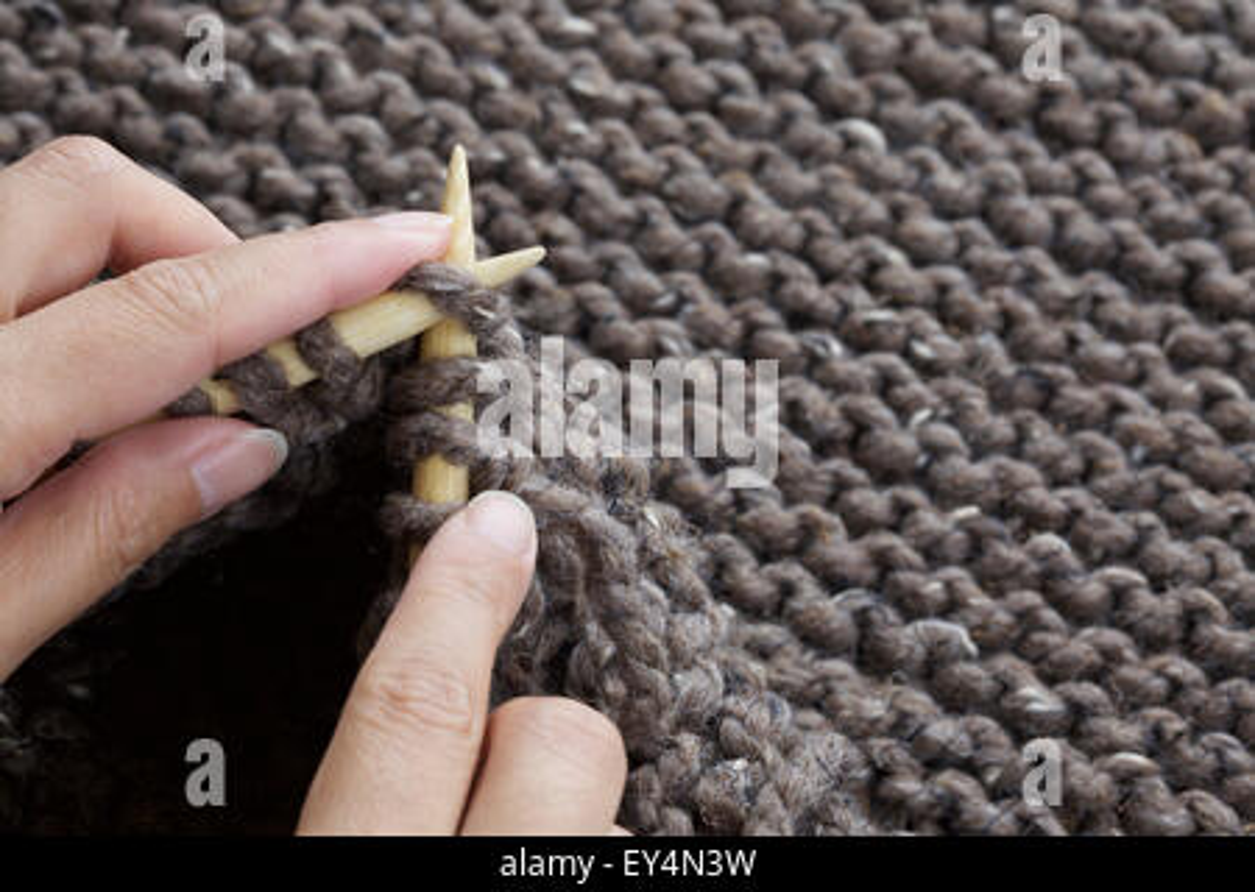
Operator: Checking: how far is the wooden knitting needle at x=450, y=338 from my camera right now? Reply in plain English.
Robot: 31.9 cm, roughly.
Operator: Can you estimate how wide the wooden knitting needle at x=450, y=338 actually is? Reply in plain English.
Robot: roughly 0.8 cm
